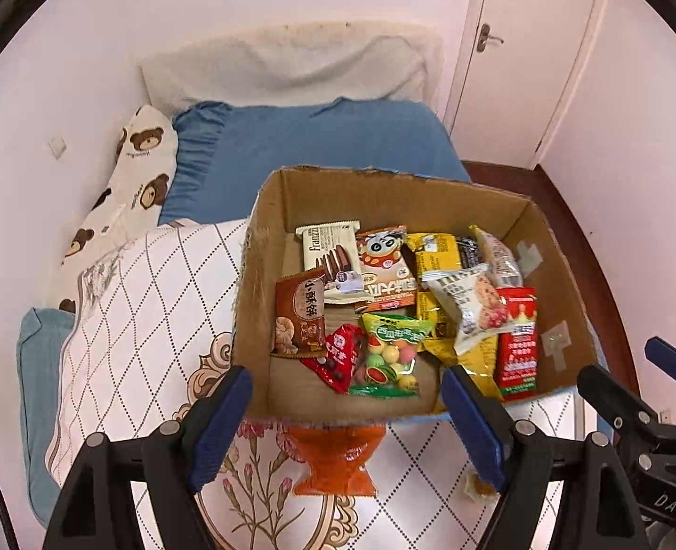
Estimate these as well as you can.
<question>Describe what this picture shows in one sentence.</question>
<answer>Two black robot grippers with blue pads reach toward an open cardboard box of colourful snack packets on a bed, with an orange packet lying on the patterned bedding in front of it.</answer>
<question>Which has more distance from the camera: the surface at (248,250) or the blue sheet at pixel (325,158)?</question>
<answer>the blue sheet at pixel (325,158)</answer>
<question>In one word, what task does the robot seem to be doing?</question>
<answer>Packing</answer>
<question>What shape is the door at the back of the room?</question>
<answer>A tall rectangle</answer>
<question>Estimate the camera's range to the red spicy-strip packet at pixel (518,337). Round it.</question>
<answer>26 cm</answer>
